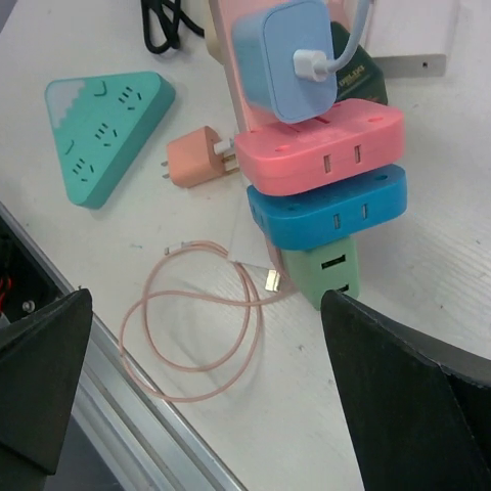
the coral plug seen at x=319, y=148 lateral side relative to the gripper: right
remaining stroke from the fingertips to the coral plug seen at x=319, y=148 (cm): 4.3
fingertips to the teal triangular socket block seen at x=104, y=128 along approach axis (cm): 25.9
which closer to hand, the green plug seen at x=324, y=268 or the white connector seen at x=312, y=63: green plug
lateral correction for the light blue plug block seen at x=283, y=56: right
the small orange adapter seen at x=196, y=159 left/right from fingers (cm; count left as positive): 1.0
